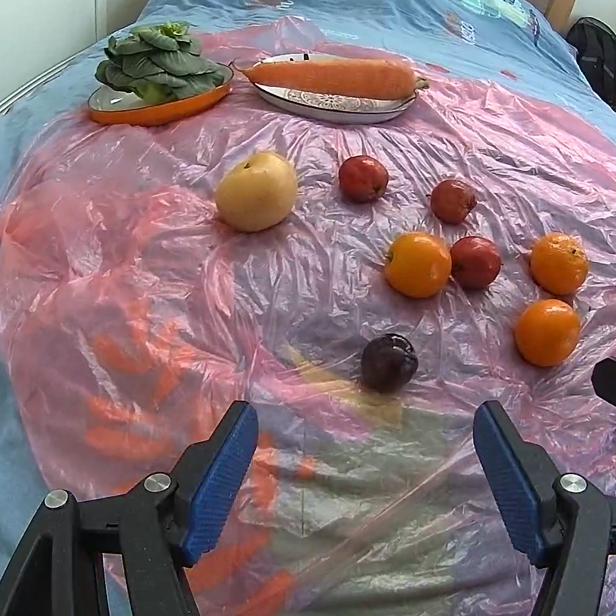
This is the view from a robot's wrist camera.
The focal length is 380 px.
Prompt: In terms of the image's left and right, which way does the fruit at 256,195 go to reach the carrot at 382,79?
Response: right

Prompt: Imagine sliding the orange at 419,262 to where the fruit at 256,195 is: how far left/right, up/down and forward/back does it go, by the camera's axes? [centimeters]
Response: left 9.3 cm, then up 4.0 cm, then forward 0.1 cm

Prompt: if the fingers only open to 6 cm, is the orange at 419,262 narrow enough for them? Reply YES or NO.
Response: YES

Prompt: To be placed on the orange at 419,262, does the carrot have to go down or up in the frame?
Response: down

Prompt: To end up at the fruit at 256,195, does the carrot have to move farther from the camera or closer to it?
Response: closer

